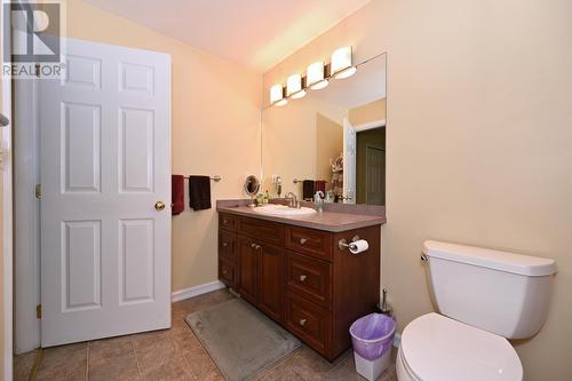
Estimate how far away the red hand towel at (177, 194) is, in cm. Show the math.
Edges: (177, 174), (177, 215)
True size ≈ 35.4 cm
Apparent size = 215 - 174 = 41 px
Focal length ≈ 240 px
Distance from the camera = focal length × true size / apparent size = 240 × 35.4 / 41 = 207.2 cm
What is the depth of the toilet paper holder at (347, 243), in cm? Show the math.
Edges: (337, 244), (360, 238)
True size ≈ 12.6 cm
Apparent size = √((360 - 337)² + (244 - 238)²) = 24 px
Distance from the camera = focal length × true size / apparent size = 240 × 12.6 / 24 = 126.0 cm
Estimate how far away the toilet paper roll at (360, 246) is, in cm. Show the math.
Edges: (348, 246), (369, 246)
True size ≈ 11.1 cm
Apparent size = 369 - 348 = 21 px
Distance from the camera = focal length × true size / apparent size = 240 × 11.1 / 21 = 126.9 cm
